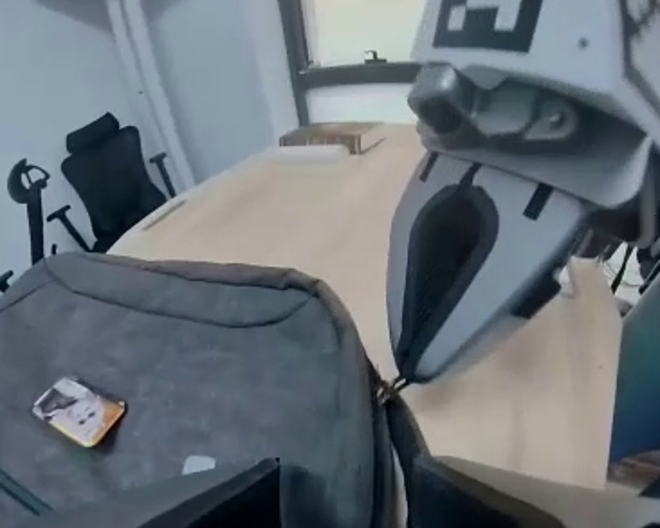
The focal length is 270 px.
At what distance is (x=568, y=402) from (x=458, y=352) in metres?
0.141

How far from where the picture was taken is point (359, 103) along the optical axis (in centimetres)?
145.0

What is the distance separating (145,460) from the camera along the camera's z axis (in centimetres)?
11.1

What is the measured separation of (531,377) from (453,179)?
159 millimetres

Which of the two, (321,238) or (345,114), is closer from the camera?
(321,238)

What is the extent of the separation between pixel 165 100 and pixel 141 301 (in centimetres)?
182.6

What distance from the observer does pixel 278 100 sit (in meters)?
1.423

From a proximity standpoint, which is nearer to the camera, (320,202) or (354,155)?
(320,202)

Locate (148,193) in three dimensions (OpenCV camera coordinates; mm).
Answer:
(-1079, -463, 1518)

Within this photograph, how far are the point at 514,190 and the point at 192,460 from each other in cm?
19.2

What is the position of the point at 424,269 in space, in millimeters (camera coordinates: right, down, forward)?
(44, 2, 124)

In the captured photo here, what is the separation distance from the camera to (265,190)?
0.515 meters

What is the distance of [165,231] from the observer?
462 mm

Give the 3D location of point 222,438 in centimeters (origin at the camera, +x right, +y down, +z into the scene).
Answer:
(-5.6, 8.6, 11.5)

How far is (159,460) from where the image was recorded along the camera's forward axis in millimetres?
111

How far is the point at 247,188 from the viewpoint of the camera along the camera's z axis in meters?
0.544

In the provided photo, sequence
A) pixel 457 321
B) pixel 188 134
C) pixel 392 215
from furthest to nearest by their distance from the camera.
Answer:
pixel 188 134, pixel 392 215, pixel 457 321

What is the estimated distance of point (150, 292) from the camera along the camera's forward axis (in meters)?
0.188

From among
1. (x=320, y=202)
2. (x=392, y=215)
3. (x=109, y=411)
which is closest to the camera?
(x=109, y=411)

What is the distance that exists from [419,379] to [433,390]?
72mm

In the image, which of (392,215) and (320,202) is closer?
(392,215)

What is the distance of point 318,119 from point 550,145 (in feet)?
5.741

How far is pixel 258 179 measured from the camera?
0.574 meters
